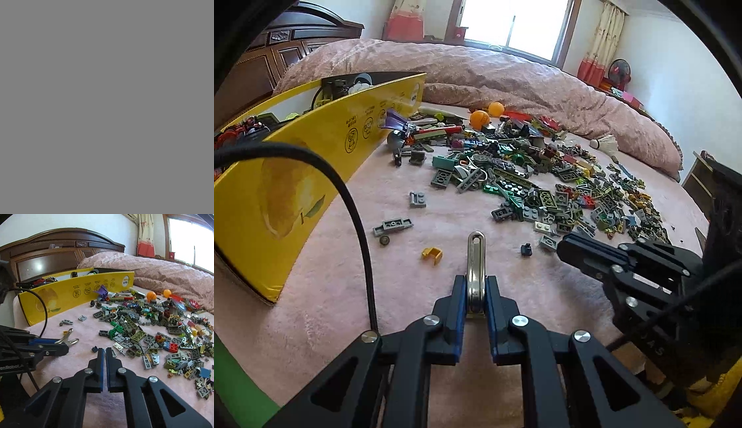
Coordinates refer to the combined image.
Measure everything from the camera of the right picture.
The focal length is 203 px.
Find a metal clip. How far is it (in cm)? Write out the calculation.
Pixel: (475, 263)
Endpoints: (475, 231), (475, 315)
Apparent size = 315 - 231 = 84 px
Physical size: about 5.1 cm
Distance = focal length * physical size / apparent size = 203 * 5.1 / 84 = 12.3 cm
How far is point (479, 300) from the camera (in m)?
0.10
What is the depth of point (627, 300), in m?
0.08
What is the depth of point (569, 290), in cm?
13.5
